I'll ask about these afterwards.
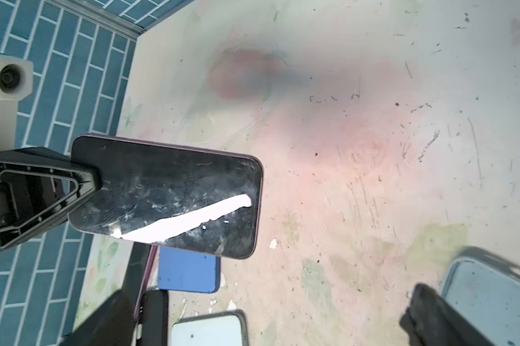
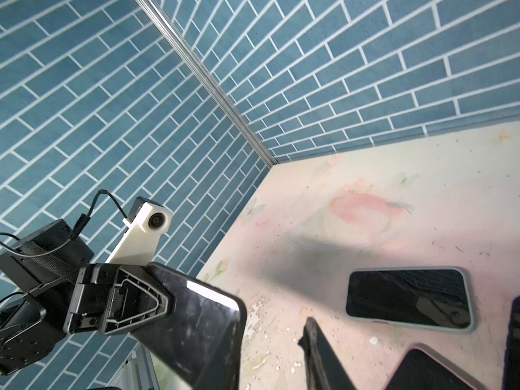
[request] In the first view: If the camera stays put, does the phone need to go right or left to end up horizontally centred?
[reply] right
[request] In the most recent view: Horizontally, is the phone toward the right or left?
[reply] right
